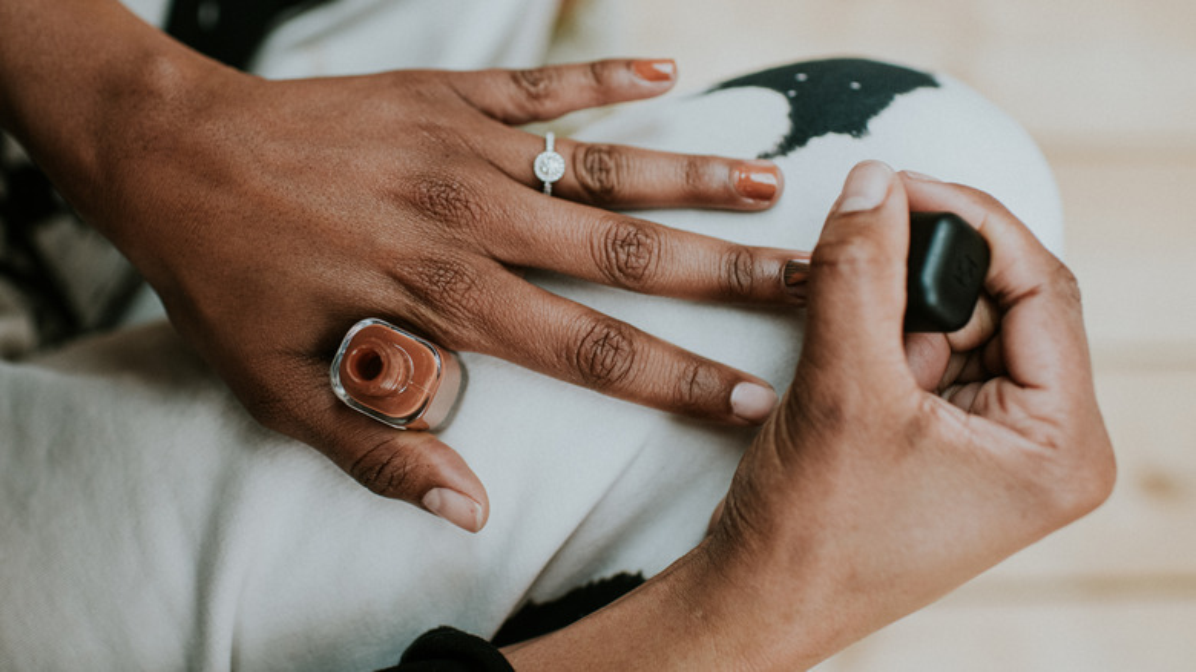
camera range gap the nail polish bottle at x=394, y=376 over the black bottle cap at x=943, y=272: 3cm
pixel x=857, y=256/pixel x=13, y=441 farther from lens: pixel x=13, y=441
depth of pixel x=759, y=349: 23cm
pixel x=126, y=415 depth: 24cm
Euclidean distance the nail polish bottle at x=394, y=376 to the black bottle cap at x=943, y=272: 12cm
range pixel x=759, y=349 to pixel x=857, y=256: 5cm
